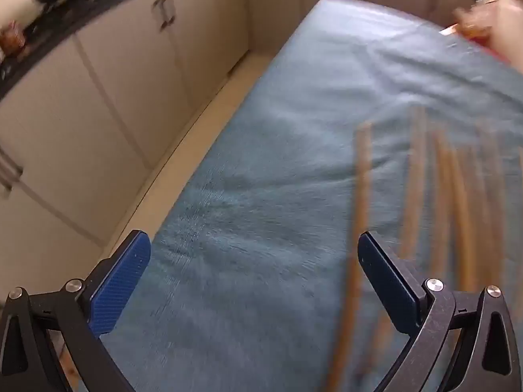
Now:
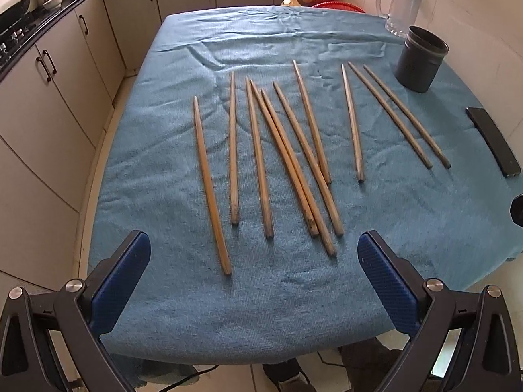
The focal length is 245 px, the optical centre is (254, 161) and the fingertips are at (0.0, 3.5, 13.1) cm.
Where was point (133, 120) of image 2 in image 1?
[259, 121]
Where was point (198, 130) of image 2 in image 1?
[361, 186]
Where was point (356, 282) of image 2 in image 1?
out of view
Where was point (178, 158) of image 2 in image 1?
[317, 227]
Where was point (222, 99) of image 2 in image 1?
[399, 144]
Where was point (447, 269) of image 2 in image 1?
out of view
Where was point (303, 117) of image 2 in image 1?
[489, 219]
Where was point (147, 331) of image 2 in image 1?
out of view
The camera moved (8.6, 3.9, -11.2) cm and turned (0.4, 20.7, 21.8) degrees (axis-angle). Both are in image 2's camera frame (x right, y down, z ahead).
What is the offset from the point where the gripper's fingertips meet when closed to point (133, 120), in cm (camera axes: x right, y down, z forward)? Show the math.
Match in image 1: (259, 121)
Lens distortion: too large to triangulate
Depth ≈ 30.2 cm
Right of the camera ≈ -16.6 cm
Down from the camera ≈ -5.6 cm
From the fingertips = (right, down, depth) - fingertips = (-16.6, -5.6, 30.2) - (0.0, 3.5, 13.1) = (-16.6, -9.1, 17.1) cm
Is that point where the fingertips would close? no
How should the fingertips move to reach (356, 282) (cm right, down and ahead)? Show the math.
Match in image 1: out of view, so can't triangulate
Depth ≈ 18.3 cm
Right of the camera ≈ 8.9 cm
Down from the camera ≈ 10.7 cm
From the fingertips = (right, down, depth) - fingertips = (8.9, 10.7, 18.3) - (0.0, 3.5, 13.1) = (8.9, 7.2, 5.2) cm
Is that point where the fingertips would close? no
